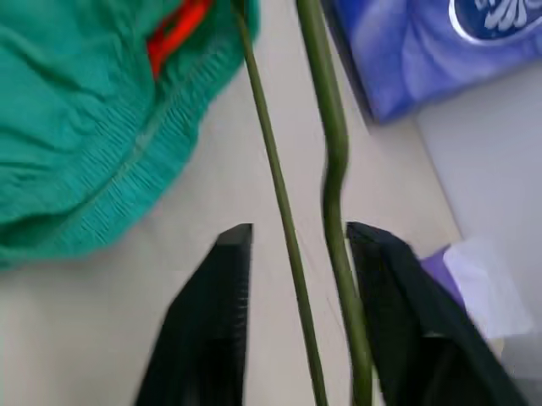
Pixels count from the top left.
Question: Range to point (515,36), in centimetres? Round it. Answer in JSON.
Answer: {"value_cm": 38}

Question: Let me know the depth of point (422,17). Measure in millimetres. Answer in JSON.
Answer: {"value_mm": 401}

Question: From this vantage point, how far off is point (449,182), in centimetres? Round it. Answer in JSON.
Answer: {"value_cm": 59}

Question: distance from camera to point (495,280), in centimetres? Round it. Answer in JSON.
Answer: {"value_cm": 38}

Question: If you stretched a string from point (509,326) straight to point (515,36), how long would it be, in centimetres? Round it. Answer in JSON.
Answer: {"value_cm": 33}

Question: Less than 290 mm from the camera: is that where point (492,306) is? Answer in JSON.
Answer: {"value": false}

